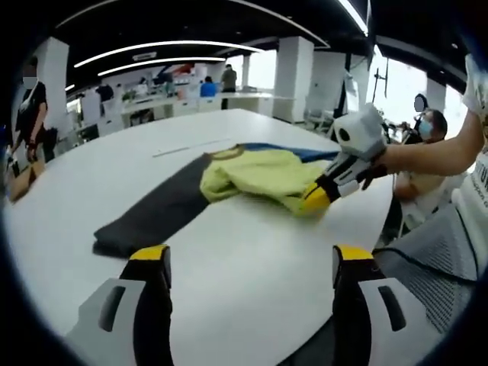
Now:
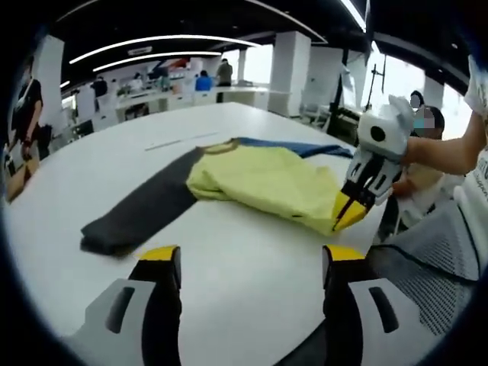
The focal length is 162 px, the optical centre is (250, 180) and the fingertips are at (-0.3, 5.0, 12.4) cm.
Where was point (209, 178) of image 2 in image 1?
[219, 183]
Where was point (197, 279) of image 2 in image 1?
[209, 278]
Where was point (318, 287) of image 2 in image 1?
[328, 286]
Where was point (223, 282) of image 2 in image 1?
[234, 280]
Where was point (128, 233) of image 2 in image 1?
[142, 237]
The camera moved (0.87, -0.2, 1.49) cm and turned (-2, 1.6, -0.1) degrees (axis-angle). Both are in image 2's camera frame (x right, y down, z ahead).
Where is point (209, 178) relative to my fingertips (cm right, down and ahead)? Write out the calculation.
In image 1: (219, 183)
Lens distortion: small
With the camera's turn undone = (219, 183) rotated by (2, -1.6, 0.1) degrees = (214, 177)
Disparity in x = 214 - 209 = 5 px, too small to triangulate
Depth: about 30.1 cm
Right of the camera: about -7.9 cm
Down from the camera: about -0.3 cm
Offset = (right, down, depth) - fingertips = (-7.9, -0.3, 30.1) - (-0.3, 5.0, 12.4) = (-7.6, -5.3, 17.7) cm
Would closing now pinch that exact spot? no
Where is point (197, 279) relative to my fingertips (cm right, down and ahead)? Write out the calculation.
In image 1: (209, 278)
Lens distortion: too large to triangulate
Depth: about 16.2 cm
Right of the camera: about -6.5 cm
Down from the camera: about 12.0 cm
Offset = (right, down, depth) - fingertips = (-6.5, 12.0, 16.2) - (-0.3, 5.0, 12.4) = (-6.2, 7.0, 3.8) cm
Would closing now pinch that exact spot? no
